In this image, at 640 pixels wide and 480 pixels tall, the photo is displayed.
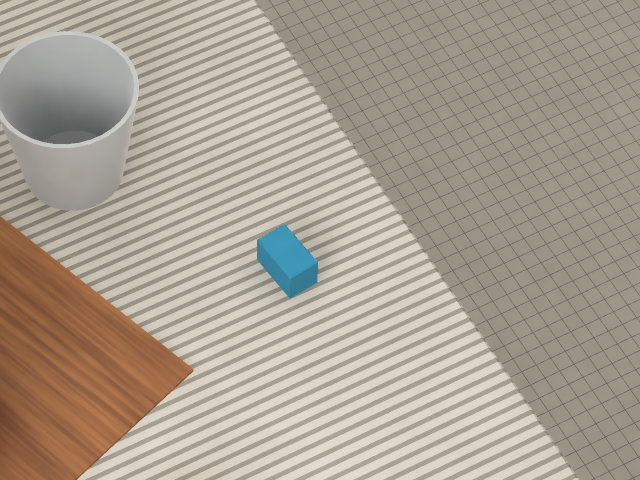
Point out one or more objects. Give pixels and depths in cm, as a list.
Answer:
- cup (69, 109): 159.6 cm

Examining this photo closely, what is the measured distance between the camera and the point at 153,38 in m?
1.659

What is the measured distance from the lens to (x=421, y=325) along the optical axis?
153.7 cm

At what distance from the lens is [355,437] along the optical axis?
1.491 meters

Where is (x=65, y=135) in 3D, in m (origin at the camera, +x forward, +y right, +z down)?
(1.608, -0.167, -0.068)

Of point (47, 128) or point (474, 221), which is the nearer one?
point (47, 128)

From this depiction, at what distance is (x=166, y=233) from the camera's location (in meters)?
1.571

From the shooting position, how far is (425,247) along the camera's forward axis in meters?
2.626

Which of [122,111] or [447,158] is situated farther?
[447,158]

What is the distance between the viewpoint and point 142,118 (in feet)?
5.321

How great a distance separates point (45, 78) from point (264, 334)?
219 millimetres

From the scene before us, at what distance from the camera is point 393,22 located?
9.174 ft

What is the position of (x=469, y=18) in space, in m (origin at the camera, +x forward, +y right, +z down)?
(2.802, 0.171, -0.253)

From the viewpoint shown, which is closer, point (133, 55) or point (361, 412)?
point (361, 412)

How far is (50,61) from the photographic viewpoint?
5.125 ft

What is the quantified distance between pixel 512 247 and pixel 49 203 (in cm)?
111.8

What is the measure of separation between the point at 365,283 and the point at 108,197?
0.580 ft

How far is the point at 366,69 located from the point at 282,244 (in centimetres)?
123.7
